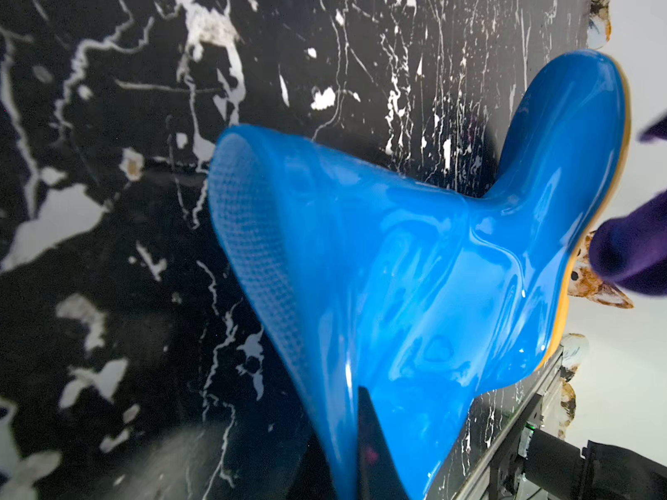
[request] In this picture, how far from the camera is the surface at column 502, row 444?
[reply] Approximately 34.3cm.
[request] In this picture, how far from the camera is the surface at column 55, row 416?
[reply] Approximately 7.7cm.
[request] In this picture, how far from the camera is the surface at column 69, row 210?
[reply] Approximately 7.5cm.
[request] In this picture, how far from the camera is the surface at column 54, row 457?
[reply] Approximately 7.8cm.
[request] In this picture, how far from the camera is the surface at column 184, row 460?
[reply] Approximately 10.0cm.
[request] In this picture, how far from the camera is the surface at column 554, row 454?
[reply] Approximately 34.4cm.
